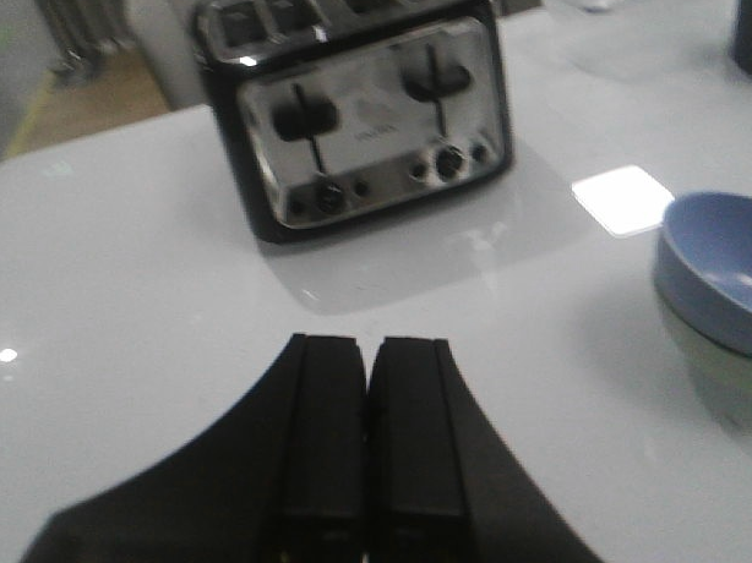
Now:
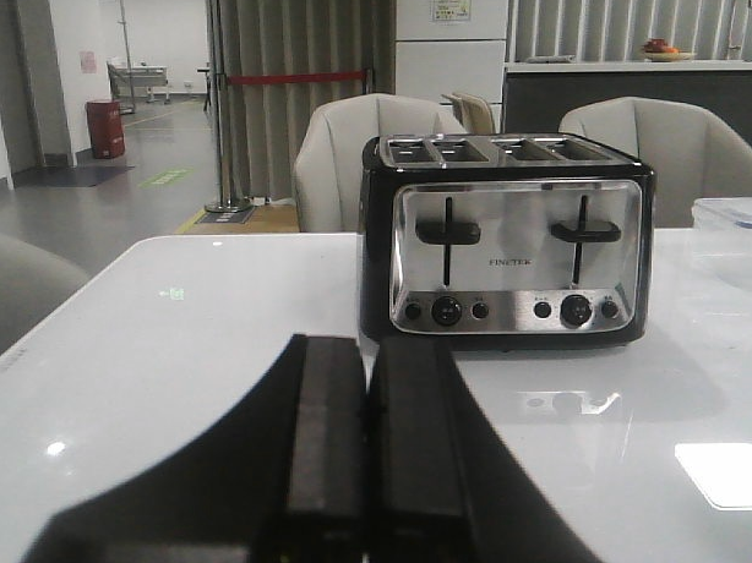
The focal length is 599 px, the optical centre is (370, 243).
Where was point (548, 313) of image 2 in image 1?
[425, 173]
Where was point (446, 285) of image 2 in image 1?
[322, 173]
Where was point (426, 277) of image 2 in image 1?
[300, 170]
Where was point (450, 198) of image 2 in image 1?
[297, 85]
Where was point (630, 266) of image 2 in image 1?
[488, 106]
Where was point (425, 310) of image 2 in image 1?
[309, 203]
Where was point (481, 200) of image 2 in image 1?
[330, 77]
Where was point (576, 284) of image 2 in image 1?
[444, 137]
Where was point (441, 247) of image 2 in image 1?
[304, 140]
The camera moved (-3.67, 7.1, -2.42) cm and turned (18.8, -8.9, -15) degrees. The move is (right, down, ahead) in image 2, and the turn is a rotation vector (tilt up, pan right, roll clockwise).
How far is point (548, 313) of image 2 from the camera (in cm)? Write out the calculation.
In image 1: (425, 173)
Lens distortion: small
Without the rotation = (425, 173) rotated by (-18.8, 8.9, 15) degrees = (513, 401)
Parallax in y = 401 - 313 = 88 px
Pixels from centre = 401 - 243 = 158 px
Depth = (focal length × move down - pixels from centre × move ahead) / parallax = (599 × 7.1 - 158 × (-2.42)) / 88 = (4252.9 - (-382.36)) / 88 = 4635.26 / 88 = 52.7 cm
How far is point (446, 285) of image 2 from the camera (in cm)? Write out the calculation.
In image 1: (322, 173)
Lens distortion: small
Without the rotation = (322, 173) rotated by (-18.8, 8.9, 15) degrees = (409, 372)
Parallax in y = 372 - 285 = 87 px
Pixels from centre = 372 - 243 = 129 px
Depth = (focal length × move down - pixels from centre × move ahead) / parallax = (599 × 7.1 - 129 × (-2.42)) / 87 = (4252.9 - (-312.18)) / 87 = 4565.08 / 87 = 52.5 cm
